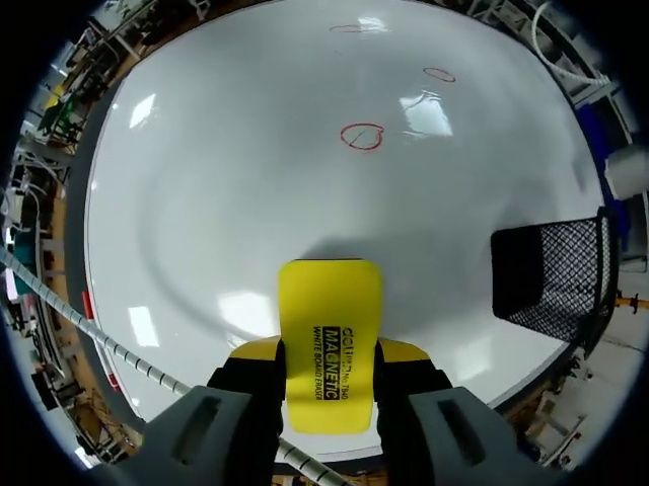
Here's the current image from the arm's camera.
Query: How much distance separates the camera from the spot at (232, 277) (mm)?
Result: Approximately 132 mm.
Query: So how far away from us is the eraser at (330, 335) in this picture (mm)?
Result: Approximately 89 mm.
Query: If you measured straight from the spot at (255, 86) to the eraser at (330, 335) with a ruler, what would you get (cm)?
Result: Approximately 19.4 cm.
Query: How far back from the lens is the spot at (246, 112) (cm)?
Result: Approximately 13.6 cm.
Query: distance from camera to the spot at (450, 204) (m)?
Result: Approximately 0.132 m.
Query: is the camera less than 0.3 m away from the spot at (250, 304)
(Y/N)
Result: Y.
